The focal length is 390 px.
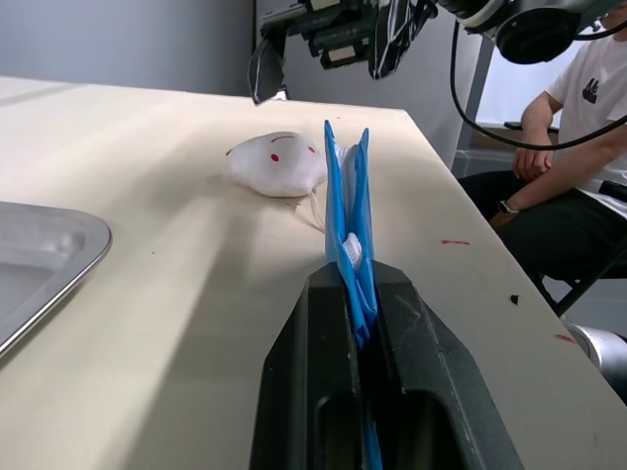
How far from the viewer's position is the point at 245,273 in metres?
0.224

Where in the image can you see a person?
[579,149]

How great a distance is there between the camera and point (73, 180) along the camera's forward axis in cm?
33.4

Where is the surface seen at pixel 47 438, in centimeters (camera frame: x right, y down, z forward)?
(-9.2, 7.1, 13.3)

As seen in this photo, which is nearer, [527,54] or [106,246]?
[106,246]

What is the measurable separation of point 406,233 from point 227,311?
147 millimetres

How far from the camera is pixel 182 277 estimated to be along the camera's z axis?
217 mm

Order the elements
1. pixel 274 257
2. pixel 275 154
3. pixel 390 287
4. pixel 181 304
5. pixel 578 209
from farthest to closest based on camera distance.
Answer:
1. pixel 578 209
2. pixel 275 154
3. pixel 274 257
4. pixel 181 304
5. pixel 390 287

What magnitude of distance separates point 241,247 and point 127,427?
128 millimetres

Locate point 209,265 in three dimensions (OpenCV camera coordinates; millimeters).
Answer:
(-61, 18, 228)

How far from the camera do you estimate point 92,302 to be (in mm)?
196

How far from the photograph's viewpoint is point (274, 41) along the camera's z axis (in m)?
0.278

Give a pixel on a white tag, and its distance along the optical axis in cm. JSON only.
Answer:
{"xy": [353, 249], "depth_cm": 8.3}

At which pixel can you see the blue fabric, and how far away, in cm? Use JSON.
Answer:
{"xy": [349, 210], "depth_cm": 10.1}

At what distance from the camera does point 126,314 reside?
0.189m

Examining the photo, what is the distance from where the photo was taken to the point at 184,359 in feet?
0.546

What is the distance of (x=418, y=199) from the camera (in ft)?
1.106

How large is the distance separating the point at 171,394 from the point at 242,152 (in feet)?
0.704

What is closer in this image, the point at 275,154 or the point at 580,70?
the point at 275,154

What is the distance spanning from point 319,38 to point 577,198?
964mm
